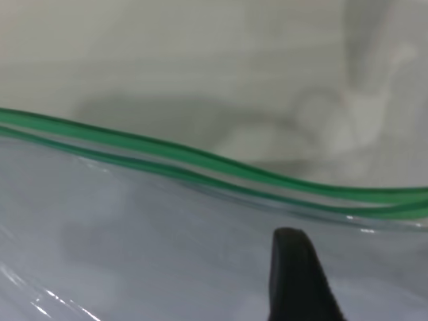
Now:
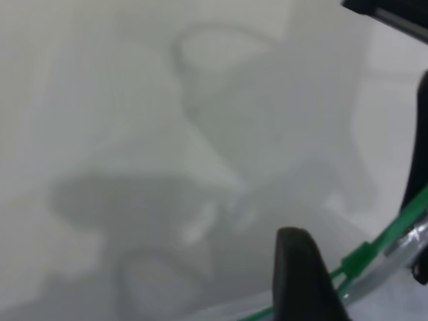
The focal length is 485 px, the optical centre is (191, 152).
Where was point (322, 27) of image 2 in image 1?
out of view
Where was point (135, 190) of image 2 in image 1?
[228, 101]
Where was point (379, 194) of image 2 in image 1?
out of view
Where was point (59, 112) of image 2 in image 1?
[173, 1]
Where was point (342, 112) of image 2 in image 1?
out of view
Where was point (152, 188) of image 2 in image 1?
[245, 104]
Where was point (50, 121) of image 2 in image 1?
[162, 8]
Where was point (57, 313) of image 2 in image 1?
[124, 195]
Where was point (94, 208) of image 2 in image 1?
[184, 107]
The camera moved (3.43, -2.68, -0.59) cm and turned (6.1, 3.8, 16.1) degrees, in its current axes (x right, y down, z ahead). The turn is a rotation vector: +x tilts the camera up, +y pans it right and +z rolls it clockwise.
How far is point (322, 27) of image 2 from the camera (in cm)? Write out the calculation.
In image 1: out of view, so can't triangulate
Depth by eye ≈ 36.4 cm
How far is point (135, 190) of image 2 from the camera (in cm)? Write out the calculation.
In image 1: (228, 101)
Lens distortion: small
Without the rotation = (228, 101) rotated by (-6.1, -3.8, -16.1) degrees = (188, 149)
Shift in x = 188 - 135 = 53 px
Pixels from centre = 188 - 191 = -3 px
Depth = (focal length · move right - pixels from centre · move ahead) / shift = (485 · 3.43 - (-3) · (-0.59)) / 53 = (1663.55 - 1.77) / 53 = 1661.78 / 53 = 31.4 cm
